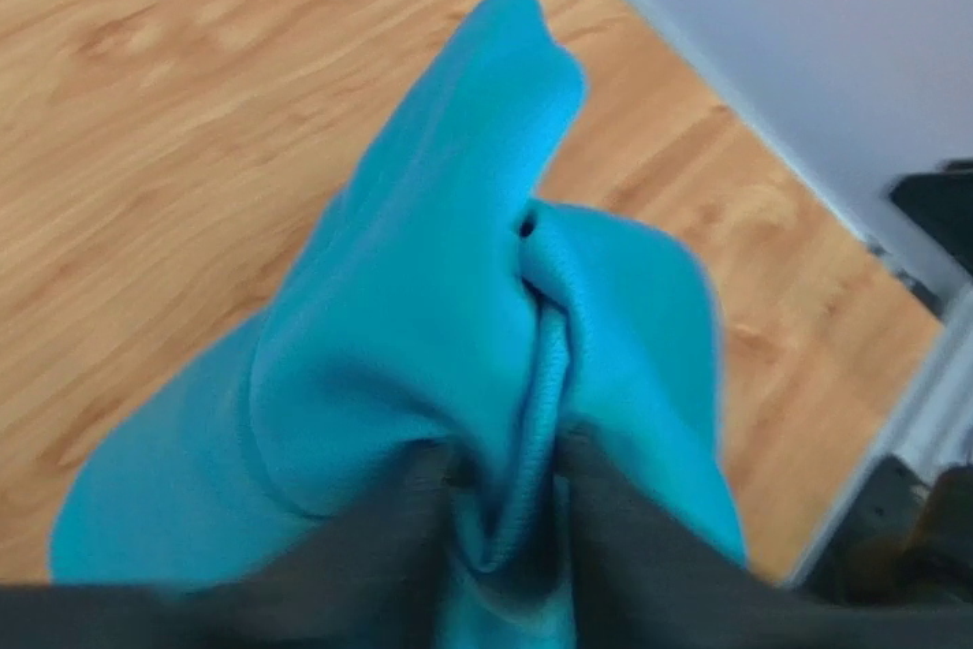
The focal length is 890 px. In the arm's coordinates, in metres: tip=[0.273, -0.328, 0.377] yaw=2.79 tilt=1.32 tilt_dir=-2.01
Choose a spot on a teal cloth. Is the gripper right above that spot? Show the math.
Teal cloth: at (484, 319)
Where the gripper would land: (508, 429)
Gap right in the picture: about -0.012 m
Gap up in the picture: about 0.009 m
Picture right, in the arm's axes = (cos(yaw), sin(yaw)) = (cos(2.79), sin(2.79)) = (-0.939, 0.344)
Picture up, in the arm's axes = (-sin(yaw), cos(yaw)) = (-0.344, -0.939)
Move = gap right * picture right + gap up * picture up = -0.012 * (-0.939, 0.344) + 0.009 * (-0.344, -0.939) = (0.008, -0.013) m
Goal = tip + move = (0.273, -0.328) + (0.008, -0.013) = (0.281, -0.341) m
Distance to move = sqrt(0.008^2 + (-0.013)^2) = 0.015 m
Lined up (within 0.02 m)? 0.015 < 0.02, so yes
